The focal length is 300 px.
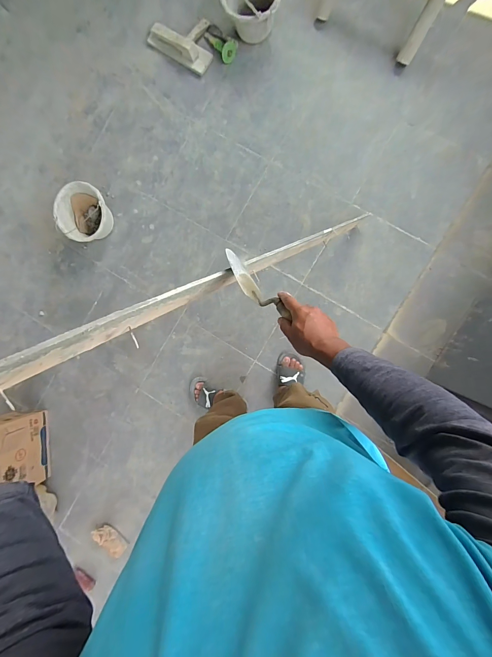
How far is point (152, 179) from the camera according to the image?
56.46 inches

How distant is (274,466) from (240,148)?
4.768 ft

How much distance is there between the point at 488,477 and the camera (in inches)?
9.77

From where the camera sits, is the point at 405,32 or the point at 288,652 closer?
the point at 288,652

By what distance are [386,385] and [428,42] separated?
165.4cm

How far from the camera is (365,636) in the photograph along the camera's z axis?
0.145 m

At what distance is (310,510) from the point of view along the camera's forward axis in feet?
0.743

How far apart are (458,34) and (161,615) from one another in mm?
2045

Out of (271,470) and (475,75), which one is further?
(475,75)

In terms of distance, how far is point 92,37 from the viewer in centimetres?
144.5

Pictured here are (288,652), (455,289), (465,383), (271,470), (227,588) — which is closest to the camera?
(288,652)

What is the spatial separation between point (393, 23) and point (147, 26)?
110.1cm

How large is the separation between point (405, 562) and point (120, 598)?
0.666ft

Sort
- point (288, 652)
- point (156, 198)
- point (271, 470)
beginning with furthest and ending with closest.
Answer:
point (156, 198) → point (271, 470) → point (288, 652)

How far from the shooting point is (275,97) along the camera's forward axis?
1376 mm

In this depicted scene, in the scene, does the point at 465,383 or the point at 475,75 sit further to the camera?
the point at 475,75

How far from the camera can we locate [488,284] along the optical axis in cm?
124.1

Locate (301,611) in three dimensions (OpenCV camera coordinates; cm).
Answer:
(3.0, 15.4, 16.3)

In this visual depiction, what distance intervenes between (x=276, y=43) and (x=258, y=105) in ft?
0.928

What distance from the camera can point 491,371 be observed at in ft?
3.501

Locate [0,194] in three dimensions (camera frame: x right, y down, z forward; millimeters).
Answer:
(-1259, -687, 1534)

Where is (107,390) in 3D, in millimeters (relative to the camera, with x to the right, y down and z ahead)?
(-672, 299, 1451)

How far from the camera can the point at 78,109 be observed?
58.10 inches
